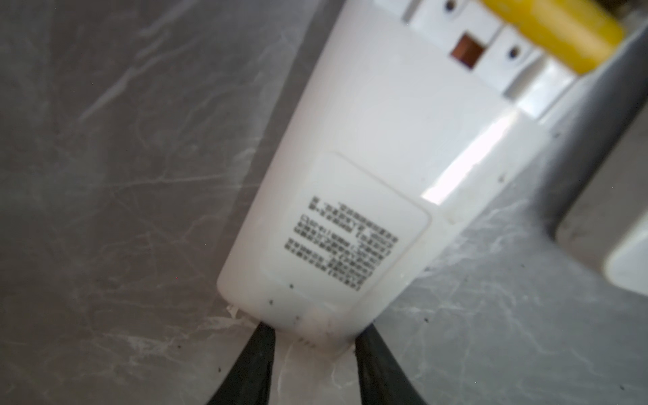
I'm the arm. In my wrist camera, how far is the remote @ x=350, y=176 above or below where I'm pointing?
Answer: Up 6.6 cm.
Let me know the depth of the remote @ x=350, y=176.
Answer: 5.9 cm.
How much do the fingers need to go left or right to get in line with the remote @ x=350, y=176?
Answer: Right 1.0 cm.
